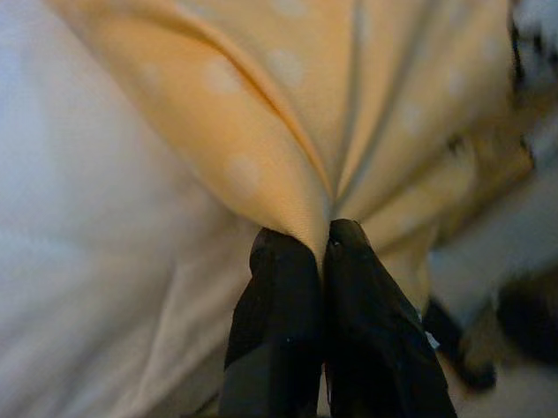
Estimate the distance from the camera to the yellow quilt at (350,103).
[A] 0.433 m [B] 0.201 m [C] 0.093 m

C

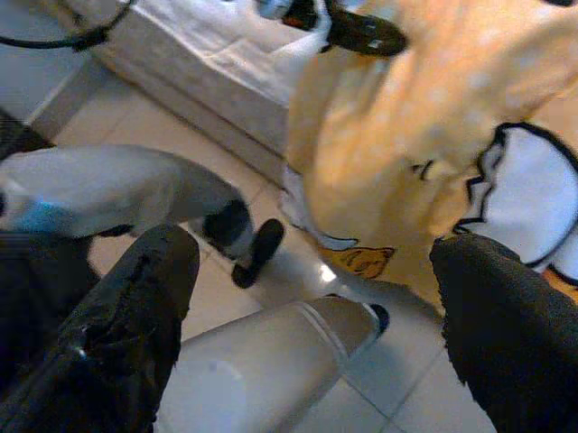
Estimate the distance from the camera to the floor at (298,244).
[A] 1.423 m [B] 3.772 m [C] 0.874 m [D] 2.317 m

C

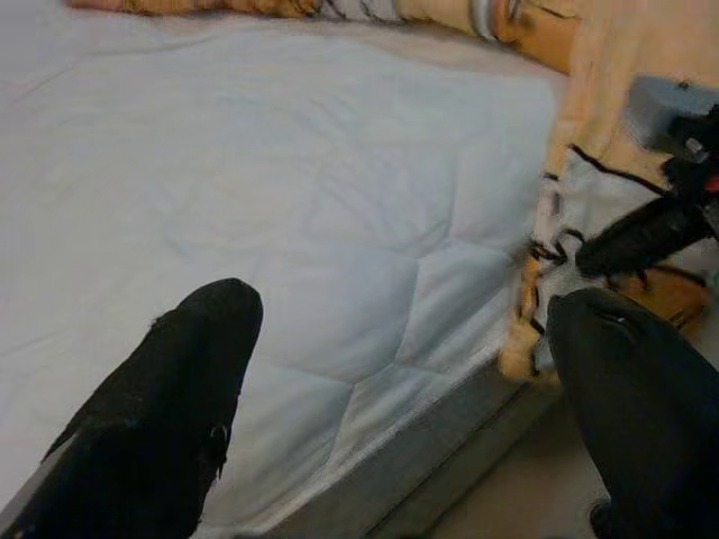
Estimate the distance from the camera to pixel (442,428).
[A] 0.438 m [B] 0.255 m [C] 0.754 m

A

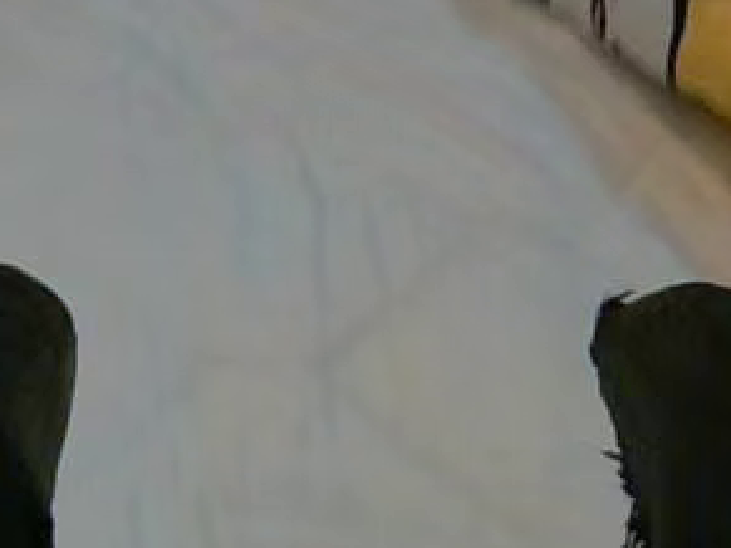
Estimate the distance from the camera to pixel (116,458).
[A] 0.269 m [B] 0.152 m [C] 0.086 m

A

